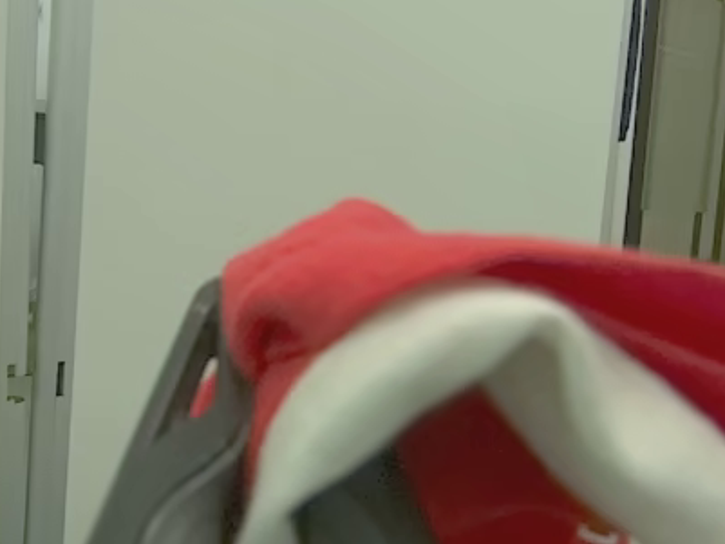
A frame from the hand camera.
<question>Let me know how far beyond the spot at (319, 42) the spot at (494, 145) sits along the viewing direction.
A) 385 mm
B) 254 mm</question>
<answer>B) 254 mm</answer>
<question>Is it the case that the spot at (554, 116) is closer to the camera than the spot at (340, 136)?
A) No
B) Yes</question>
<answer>A) No</answer>
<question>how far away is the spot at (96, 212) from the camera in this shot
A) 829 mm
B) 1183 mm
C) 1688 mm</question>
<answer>A) 829 mm</answer>
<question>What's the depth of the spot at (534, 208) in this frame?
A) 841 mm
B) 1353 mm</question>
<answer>B) 1353 mm</answer>
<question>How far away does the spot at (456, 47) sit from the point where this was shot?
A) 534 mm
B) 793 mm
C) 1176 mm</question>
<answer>C) 1176 mm</answer>
